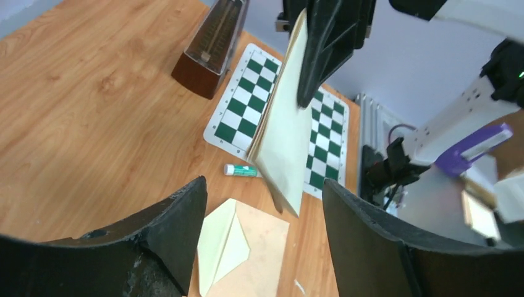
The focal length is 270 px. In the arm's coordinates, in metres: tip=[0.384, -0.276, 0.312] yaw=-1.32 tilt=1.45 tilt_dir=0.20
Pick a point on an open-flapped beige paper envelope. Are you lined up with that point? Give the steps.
Open-flapped beige paper envelope: at (277, 150)
Spot straight below the gripper: (264, 182)
Offset right in the image ~ 0.001 m
Offset up in the image ~ 0.013 m
Image right, in the arm's axes = (cos(yaw), sin(yaw)) = (cos(-1.32), sin(-1.32)) = (0.248, -0.969)
Image up, in the arm's axes = (-sin(yaw), cos(yaw)) = (0.969, 0.248)
Move = offset right * image right + offset up * image up = 0.001 * (0.248, -0.969) + 0.013 * (0.969, 0.248) = (0.013, 0.002) m
Goal = tip + move = (0.384, -0.276) + (0.013, 0.002) = (0.397, -0.274) m
Distance to move = sqrt(0.013**2 + 0.002**2) = 0.013 m
Lined up (within 0.02 m)? 0.013 < 0.02, so yes
